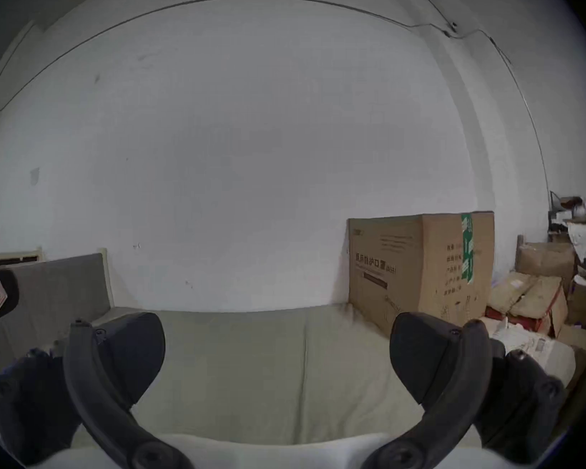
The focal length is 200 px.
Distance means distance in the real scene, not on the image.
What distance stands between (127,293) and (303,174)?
1.316 meters

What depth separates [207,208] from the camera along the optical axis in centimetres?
103.0

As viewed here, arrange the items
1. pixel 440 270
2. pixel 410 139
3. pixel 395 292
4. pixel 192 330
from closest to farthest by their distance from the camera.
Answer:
1. pixel 440 270
2. pixel 395 292
3. pixel 192 330
4. pixel 410 139

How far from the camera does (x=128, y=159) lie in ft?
3.027

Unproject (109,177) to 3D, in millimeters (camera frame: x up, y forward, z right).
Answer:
(349, 902, -1174)

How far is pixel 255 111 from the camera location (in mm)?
1033

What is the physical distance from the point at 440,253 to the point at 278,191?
833 millimetres

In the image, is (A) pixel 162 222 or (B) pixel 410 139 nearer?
(A) pixel 162 222

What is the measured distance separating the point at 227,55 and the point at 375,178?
1298 millimetres

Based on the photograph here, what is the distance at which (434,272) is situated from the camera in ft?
1.912

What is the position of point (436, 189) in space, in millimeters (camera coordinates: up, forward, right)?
(304, 1226, 1051)

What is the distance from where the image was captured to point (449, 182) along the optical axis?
124.3 cm

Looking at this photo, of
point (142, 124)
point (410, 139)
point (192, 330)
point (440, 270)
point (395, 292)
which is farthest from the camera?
point (410, 139)

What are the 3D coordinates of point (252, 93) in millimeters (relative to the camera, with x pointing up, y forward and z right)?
(858, 1019, -234)

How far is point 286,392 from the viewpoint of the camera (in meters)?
0.472

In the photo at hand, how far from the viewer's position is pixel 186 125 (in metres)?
0.974

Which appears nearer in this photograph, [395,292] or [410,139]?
[395,292]

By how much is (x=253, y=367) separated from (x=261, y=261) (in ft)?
1.942

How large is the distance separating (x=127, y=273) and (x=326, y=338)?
3.864 feet

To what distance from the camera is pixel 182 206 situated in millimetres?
1006

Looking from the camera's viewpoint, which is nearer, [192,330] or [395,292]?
[395,292]

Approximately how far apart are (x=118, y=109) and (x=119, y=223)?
0.832 meters

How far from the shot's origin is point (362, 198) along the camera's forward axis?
3.818ft
